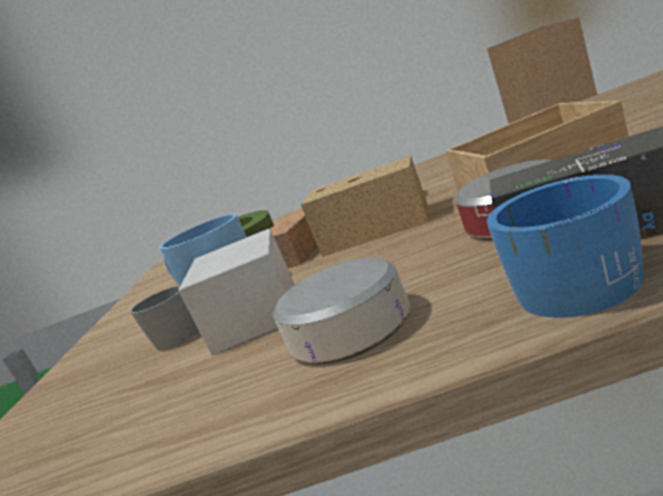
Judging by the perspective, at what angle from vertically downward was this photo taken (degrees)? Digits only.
75
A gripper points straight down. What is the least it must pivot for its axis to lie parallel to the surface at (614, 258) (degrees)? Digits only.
4
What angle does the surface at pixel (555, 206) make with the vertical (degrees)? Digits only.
1
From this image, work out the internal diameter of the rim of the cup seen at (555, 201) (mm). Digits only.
64
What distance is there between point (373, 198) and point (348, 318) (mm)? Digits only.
230
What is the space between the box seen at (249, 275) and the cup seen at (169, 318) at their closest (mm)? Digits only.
17
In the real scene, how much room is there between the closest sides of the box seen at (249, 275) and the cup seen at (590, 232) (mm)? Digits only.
167
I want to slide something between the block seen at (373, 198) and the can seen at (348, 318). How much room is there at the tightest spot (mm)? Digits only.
147
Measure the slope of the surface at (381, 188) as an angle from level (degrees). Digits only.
90
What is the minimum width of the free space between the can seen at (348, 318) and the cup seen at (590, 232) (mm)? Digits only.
65
